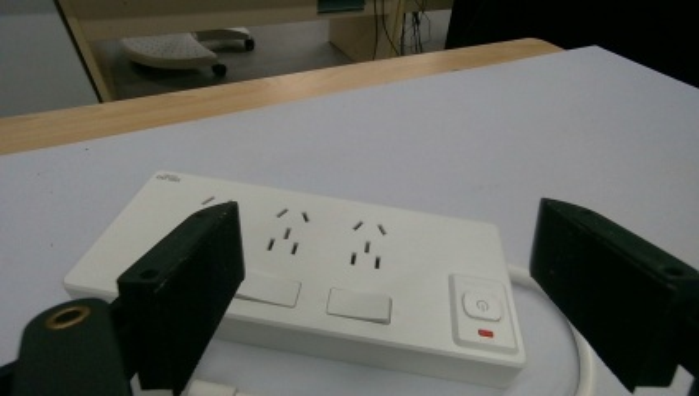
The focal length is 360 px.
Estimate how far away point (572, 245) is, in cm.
8.6
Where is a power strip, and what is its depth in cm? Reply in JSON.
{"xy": [375, 289], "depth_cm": 17.5}
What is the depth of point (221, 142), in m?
0.291
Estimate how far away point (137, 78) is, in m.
1.653
